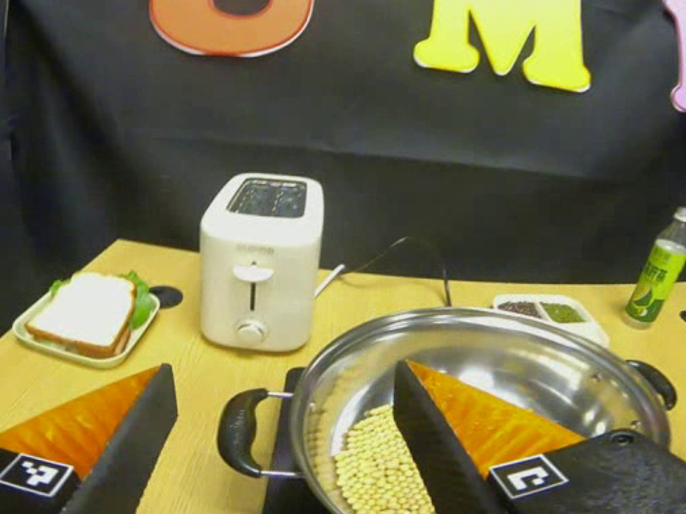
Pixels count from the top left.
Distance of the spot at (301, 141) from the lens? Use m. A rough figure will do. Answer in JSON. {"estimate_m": 0.66}
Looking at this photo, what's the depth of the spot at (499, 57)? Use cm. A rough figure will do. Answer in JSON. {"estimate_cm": 63}
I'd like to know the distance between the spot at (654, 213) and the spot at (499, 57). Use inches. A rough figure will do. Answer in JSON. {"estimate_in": 19}
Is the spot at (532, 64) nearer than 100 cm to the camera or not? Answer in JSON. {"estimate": true}
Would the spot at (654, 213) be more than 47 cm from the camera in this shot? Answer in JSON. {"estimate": true}
